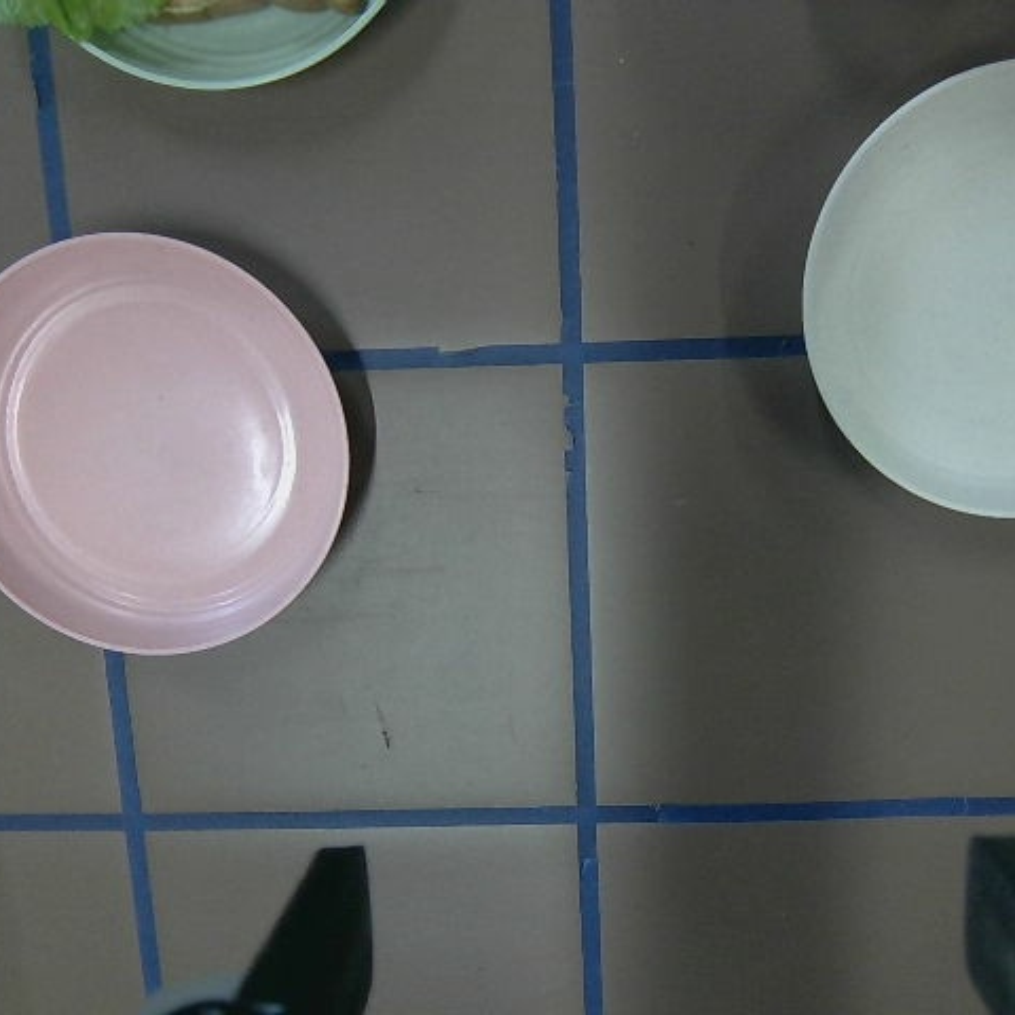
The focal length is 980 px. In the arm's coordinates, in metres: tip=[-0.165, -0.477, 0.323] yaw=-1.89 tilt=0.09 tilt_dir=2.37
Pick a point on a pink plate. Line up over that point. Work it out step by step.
Pink plate: at (140, 445)
Spot straight below the gripper: (634, 504)
Gap right in the picture ≈ -0.248 m
Gap up in the picture ≈ 0.032 m
Picture right, in the arm's axes = (cos(yaw), sin(yaw)) = (cos(-1.89), sin(-1.89)) = (-0.314, -0.949)
Picture up, in the arm's axes = (-sin(yaw), cos(yaw)) = (0.949, -0.314)
Move = gap right × picture right + gap up × picture up = -0.248 × (-0.314, -0.949) + 0.032 × (0.949, -0.314) = (0.108, 0.225) m
Target = tip + move = (-0.165, -0.477) + (0.108, 0.225) = (-0.057, -0.252) m
Distance to move = √(0.108² + 0.225²) = 0.250 m
Already lined up (within 0.02 m)? 0.250 ≥ 0.02, so no
